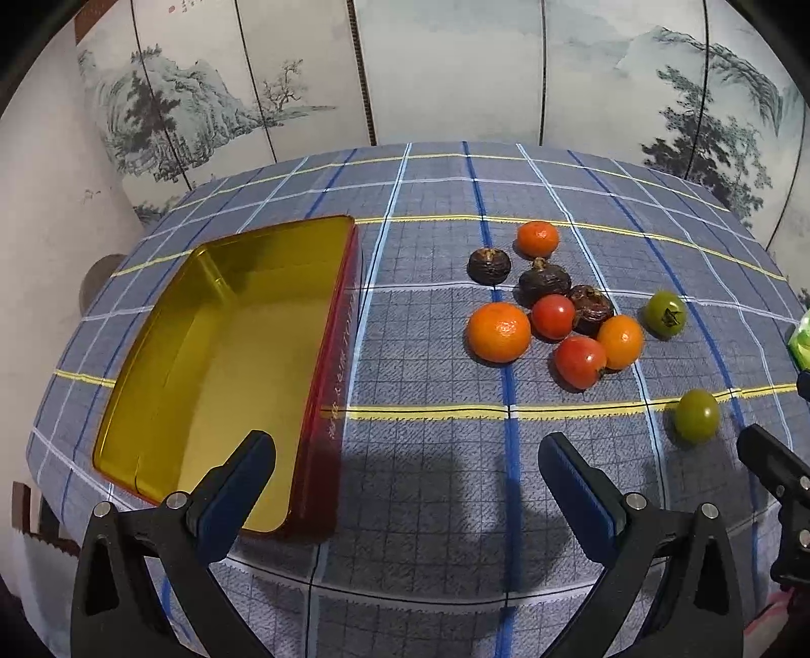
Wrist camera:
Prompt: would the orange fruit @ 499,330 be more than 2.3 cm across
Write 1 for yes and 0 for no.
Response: 1

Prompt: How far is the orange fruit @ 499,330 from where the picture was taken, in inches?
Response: About 7.0 in from the camera.

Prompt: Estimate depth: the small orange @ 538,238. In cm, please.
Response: 24.0 cm from the camera.

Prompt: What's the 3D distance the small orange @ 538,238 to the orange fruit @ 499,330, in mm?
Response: Straight line: 119 mm.

